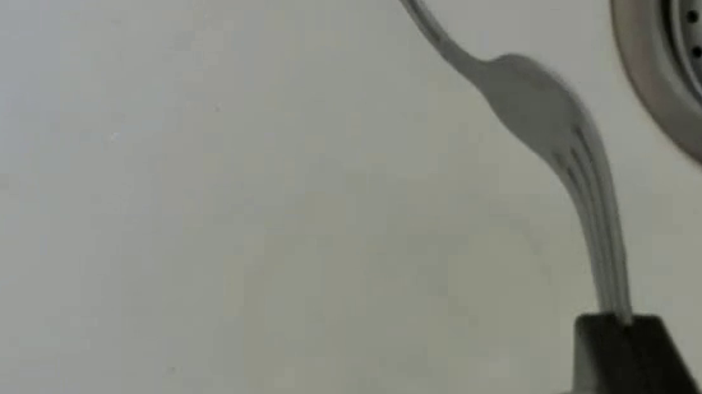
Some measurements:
Q1. The spot at pixel <620, 371>: less than 3 inches from camera? Return a boolean.
A1. False

Q2. depth of the fork at <536, 106>
(Unit: inches)
A2. 9.9 inches

Q3. Work out how far the spot at pixel <642, 205> is from the camera's viewpoint. (Unit: inches)
A3. 9.5 inches

Q4. Guess how far the spot at pixel <419, 325> is from the lens. (Unit: inches)
A4. 9.7 inches

